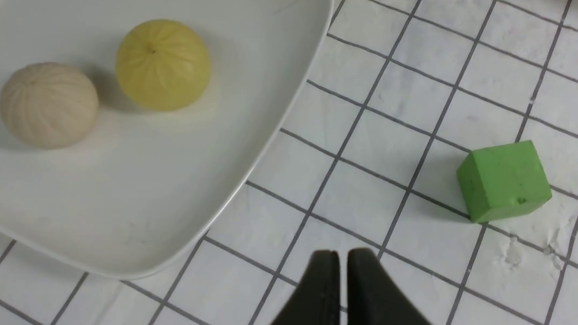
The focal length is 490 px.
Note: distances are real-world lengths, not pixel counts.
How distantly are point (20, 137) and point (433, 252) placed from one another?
244mm

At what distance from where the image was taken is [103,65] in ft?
1.093

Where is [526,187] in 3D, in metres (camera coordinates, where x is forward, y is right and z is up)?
(0.252, 0.125, -0.013)

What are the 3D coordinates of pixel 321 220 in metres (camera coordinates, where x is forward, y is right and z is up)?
(0.289, 0.019, -0.034)

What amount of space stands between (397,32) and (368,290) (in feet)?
0.905

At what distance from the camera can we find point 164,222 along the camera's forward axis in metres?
0.288

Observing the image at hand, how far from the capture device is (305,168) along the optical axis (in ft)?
0.991

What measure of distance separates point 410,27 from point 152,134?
187 millimetres

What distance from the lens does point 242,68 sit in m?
0.325

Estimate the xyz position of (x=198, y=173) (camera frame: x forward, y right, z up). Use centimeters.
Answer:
(29.9, -5.4, -0.7)

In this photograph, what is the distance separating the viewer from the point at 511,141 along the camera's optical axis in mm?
300

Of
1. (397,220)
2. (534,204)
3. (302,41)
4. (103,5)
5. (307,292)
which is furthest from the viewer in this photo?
(103,5)

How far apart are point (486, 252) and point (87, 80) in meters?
0.254

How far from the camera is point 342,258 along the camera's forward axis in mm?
268

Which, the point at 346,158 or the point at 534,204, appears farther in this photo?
the point at 346,158

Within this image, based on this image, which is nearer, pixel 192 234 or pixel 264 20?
pixel 192 234

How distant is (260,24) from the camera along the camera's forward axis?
1.104 feet

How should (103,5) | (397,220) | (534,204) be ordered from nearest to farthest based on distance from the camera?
(534,204), (397,220), (103,5)

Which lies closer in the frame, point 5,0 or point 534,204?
point 534,204

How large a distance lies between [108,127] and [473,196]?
0.224 m

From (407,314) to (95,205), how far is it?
250 mm

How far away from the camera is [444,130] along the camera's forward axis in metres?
0.306

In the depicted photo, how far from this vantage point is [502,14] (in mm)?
337
